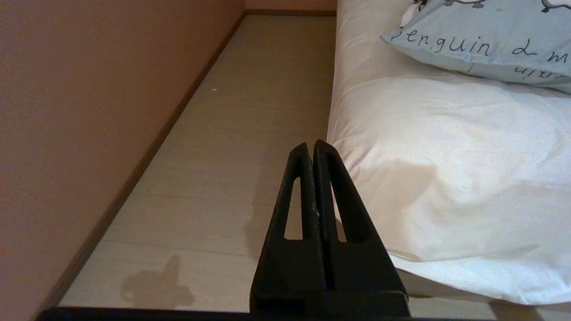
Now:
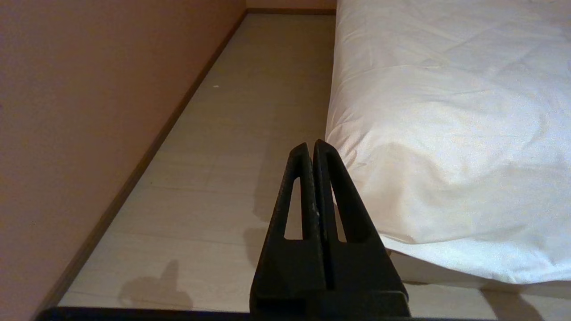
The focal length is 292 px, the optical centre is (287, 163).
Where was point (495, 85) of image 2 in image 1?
[507, 97]
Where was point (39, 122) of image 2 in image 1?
[29, 130]
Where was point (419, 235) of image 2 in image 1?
[424, 253]
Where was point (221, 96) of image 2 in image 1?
[220, 99]
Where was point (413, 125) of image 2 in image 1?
[420, 140]
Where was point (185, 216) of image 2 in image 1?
[182, 224]
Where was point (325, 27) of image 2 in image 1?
[326, 29]
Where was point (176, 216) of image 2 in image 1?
[173, 225]
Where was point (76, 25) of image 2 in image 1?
[69, 29]
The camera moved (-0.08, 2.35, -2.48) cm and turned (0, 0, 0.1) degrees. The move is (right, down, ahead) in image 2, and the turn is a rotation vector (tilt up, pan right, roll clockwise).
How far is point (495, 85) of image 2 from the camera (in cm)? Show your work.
In image 1: (507, 97)
Lens distortion: small
Without the rotation = (507, 97) rotated by (0, 0, -0.1) degrees = (507, 97)
Parallax in x = 507 - 495 = 12 px
Pixels from centre = 507 - 287 = 220 px
Depth = (focal length * move right - pixels from centre * move ahead) / parallax = (292 * (-0.08) - 220 * (-2.48)) / 12 = (-23.36 - (-545.6)) / 12 = 522.24 / 12 = 43.5 cm
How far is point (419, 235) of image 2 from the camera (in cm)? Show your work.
In image 1: (424, 253)
Lens distortion: small
Without the rotation = (424, 253) rotated by (0, 0, -0.1) degrees = (424, 253)
Parallax in y = 253 - 235 = 18 px
Pixels from centre = 253 - 163 = 90 px
Depth = (focal length * move down - pixels from centre * move ahead) / parallax = (292 * 2.35 - 90 * (-2.48)) / 18 = (686.2 - (-223.2)) / 18 = 909.4 / 18 = 50.5 cm
